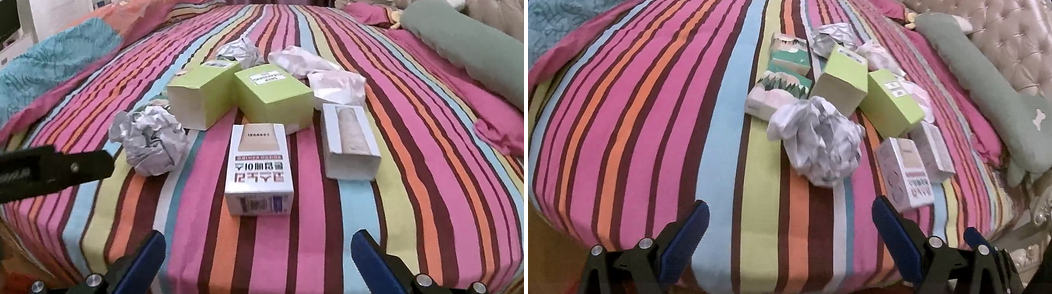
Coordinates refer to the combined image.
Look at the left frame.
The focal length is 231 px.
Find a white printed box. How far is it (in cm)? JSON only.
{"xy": [259, 169], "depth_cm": 17.1}
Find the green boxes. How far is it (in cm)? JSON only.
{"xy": [274, 97], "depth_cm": 21.3}
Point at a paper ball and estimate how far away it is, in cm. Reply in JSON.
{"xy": [149, 139], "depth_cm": 18.1}
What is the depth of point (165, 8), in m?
0.74
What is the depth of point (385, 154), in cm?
22.4
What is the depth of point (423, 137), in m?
0.24
